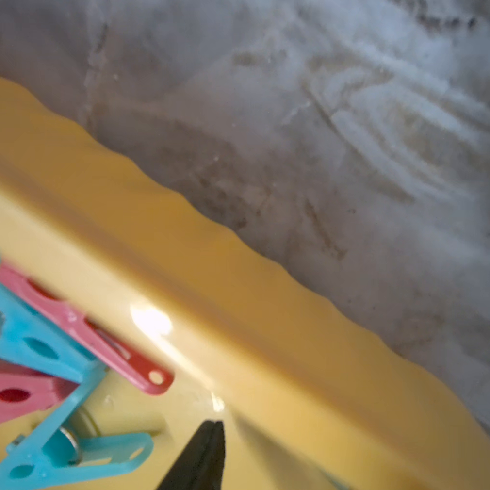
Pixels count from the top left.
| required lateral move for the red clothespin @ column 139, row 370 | Left |
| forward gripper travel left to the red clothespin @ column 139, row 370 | 0.6 centimeters |
